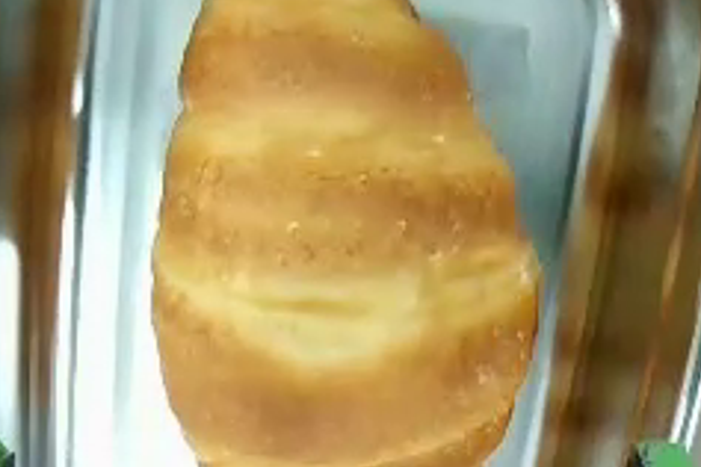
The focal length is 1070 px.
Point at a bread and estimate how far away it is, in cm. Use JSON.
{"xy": [347, 279], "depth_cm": 16.6}
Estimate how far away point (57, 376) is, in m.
0.22
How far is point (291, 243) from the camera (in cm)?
16.7
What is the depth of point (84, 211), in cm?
21.1
